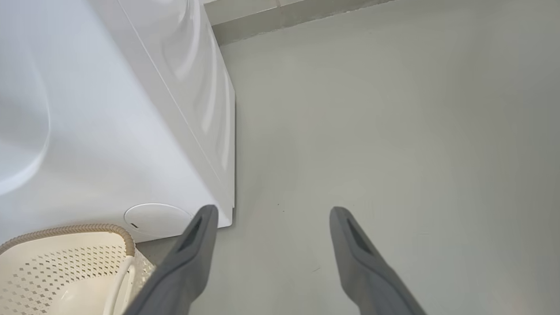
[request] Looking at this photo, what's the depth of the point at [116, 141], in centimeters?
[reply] approx. 31.3 cm
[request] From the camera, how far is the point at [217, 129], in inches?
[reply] approx. 19.6 in
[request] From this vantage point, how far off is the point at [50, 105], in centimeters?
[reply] approx. 27.0 cm
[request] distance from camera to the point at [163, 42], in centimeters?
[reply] approx. 33.7 cm
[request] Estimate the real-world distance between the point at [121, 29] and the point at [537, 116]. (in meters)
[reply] approx. 0.642 m
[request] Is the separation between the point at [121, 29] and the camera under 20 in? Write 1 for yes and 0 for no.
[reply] 1
